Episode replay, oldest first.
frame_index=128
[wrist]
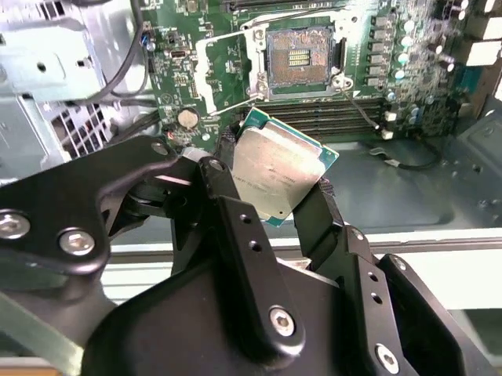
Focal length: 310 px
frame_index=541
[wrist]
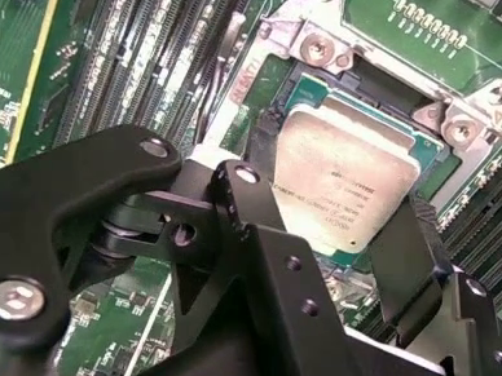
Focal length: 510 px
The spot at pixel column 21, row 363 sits 6.2 centimetres from the camera.
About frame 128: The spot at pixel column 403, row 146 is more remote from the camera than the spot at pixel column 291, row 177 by 16.9 centimetres.
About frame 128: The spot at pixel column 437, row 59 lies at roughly 28.2 centimetres from the camera.
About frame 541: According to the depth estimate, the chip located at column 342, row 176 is 14.8 centimetres from the camera.
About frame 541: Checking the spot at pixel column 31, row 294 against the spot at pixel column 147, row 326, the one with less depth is the spot at pixel column 31, row 294.
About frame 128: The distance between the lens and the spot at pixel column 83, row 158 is 8.5 centimetres.
